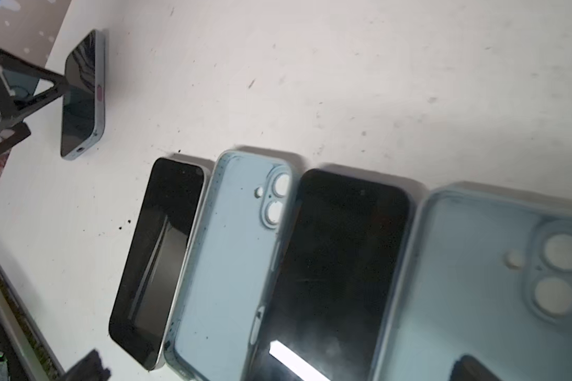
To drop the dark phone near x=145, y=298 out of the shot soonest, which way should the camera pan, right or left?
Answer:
Right
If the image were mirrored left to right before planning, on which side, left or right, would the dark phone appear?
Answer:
Right
